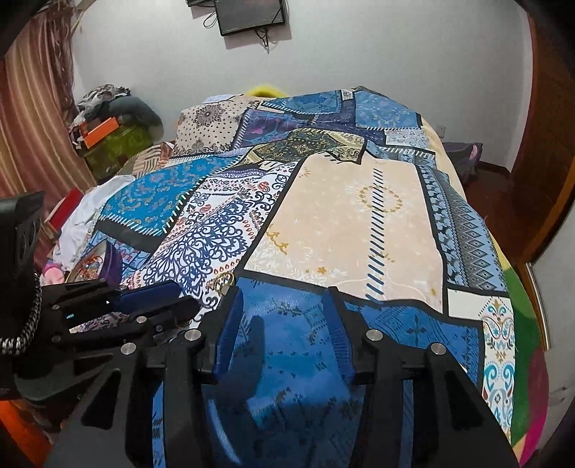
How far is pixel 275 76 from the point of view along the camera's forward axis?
3.660ft

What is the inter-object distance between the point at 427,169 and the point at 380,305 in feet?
0.884

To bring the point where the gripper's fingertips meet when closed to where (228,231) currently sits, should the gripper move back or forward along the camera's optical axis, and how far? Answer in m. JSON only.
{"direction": "forward", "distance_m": 0.070}

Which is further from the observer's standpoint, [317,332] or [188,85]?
[188,85]

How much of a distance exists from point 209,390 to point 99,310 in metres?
0.102

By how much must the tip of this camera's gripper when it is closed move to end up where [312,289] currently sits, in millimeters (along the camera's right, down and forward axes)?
(21, -2, 19)

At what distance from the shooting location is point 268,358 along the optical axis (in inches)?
4.36

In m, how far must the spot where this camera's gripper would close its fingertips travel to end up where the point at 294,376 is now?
0.047

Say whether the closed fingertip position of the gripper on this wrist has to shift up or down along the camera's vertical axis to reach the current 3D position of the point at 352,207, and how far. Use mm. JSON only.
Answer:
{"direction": "up", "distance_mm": 69}

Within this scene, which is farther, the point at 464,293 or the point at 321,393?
the point at 464,293

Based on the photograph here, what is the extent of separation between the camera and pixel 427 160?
385 mm

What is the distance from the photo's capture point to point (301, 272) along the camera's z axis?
160 mm

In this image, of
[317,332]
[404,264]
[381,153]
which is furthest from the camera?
[381,153]

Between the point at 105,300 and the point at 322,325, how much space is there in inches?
6.07

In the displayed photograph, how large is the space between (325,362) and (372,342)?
45 millimetres

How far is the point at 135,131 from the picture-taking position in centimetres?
127.5

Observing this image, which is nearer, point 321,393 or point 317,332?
point 321,393

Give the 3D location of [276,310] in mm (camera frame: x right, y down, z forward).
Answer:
(-2, 47, 139)

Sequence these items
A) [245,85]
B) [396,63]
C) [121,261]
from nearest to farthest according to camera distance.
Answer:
1. [121,261]
2. [396,63]
3. [245,85]

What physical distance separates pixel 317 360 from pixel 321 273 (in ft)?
0.221

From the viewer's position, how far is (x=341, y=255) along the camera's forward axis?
0.173 m

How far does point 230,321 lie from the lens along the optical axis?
9.0 centimetres

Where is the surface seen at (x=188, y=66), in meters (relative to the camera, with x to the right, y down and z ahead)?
(-0.617, -1.155, 1.068)

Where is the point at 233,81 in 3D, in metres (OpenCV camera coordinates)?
(-0.301, -1.016, 1.165)

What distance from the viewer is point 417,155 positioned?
1.301 feet

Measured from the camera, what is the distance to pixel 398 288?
0.468ft

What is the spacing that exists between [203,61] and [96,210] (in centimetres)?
115.2
